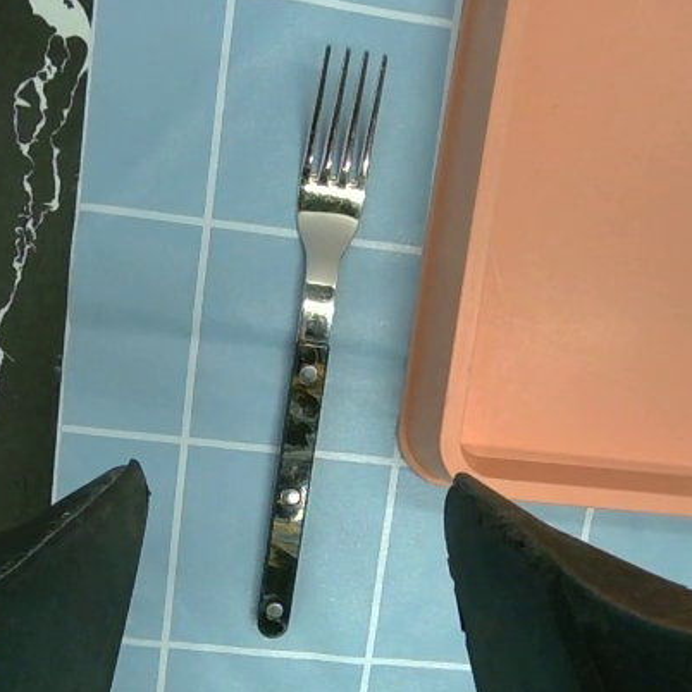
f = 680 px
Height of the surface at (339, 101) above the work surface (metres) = 0.000
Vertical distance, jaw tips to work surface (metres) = 0.108
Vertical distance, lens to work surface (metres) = 0.254
